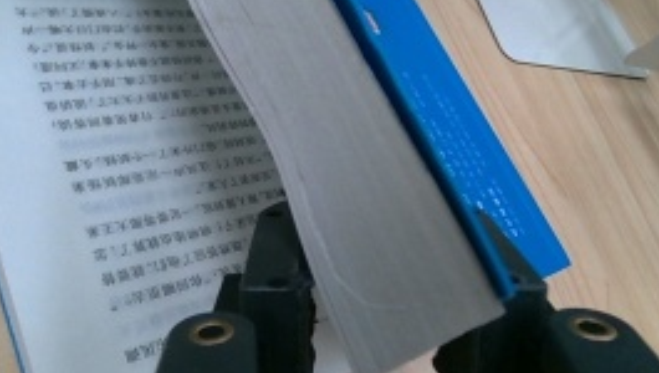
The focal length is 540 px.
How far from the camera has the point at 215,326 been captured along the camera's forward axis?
0.231 feet

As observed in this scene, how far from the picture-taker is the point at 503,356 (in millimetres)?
75

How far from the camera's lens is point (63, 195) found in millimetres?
154

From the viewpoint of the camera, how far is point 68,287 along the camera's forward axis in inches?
5.62

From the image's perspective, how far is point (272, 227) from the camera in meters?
0.094

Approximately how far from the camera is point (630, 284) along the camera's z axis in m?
0.248

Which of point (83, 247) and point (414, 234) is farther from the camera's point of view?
point (83, 247)

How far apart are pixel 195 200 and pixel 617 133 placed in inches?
9.79

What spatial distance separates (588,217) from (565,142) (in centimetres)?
4.3

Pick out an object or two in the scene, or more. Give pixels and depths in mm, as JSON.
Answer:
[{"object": "printed page", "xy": [105, 130], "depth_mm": 169}]

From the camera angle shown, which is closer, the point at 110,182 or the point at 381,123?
the point at 381,123

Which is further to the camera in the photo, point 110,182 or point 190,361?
point 110,182

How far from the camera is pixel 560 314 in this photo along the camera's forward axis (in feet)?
0.239

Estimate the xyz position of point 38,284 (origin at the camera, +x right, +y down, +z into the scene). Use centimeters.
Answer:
(-7.7, 2.6, 14.0)

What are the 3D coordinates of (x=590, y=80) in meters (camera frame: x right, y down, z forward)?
(0.154, -0.062, 0.323)

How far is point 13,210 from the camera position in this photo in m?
0.146

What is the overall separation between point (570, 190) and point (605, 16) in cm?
17.3
